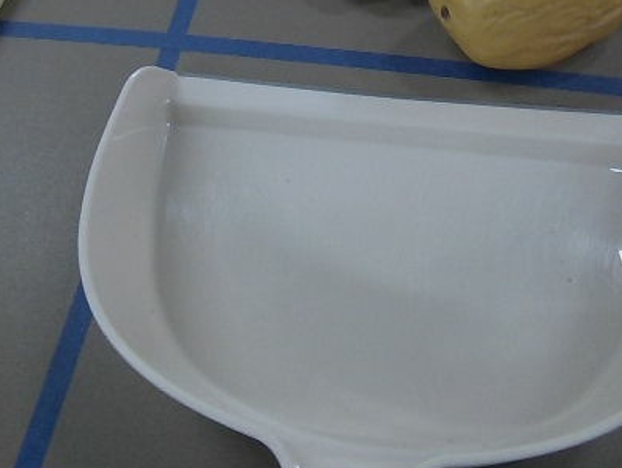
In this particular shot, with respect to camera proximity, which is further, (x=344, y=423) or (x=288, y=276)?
(x=288, y=276)

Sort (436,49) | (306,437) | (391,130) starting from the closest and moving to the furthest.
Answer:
(306,437)
(391,130)
(436,49)

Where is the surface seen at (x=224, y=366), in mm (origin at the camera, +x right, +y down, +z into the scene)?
(-33, 50, 280)

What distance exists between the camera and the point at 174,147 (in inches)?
12.73

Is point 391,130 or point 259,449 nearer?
point 259,449

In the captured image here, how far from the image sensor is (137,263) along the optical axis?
0.296m

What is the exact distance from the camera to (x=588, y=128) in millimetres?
308

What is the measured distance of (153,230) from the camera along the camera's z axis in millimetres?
307

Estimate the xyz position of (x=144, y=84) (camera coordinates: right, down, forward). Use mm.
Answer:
(-74, -66, 322)

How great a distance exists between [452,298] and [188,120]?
14.1 centimetres

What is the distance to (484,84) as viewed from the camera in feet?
1.077

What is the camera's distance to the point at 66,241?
0.310 metres

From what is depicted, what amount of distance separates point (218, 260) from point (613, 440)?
0.161 meters

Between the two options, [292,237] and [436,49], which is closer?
[292,237]

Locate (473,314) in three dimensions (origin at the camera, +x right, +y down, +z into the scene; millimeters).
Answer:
(62, 30, 281)

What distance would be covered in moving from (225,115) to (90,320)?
0.345 ft

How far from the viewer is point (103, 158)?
29.5 cm

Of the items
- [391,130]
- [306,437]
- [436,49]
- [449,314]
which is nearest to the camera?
[306,437]

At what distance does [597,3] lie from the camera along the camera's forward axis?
0.963 ft

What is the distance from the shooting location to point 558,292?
0.282 m

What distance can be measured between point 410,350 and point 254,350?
59mm

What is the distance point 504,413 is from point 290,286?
92mm

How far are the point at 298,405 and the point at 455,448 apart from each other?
5.7 cm
